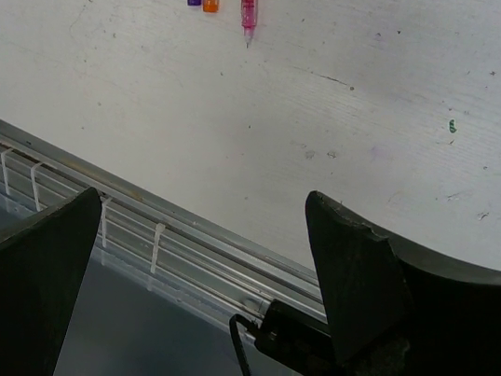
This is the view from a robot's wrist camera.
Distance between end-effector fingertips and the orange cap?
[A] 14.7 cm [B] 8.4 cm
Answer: A
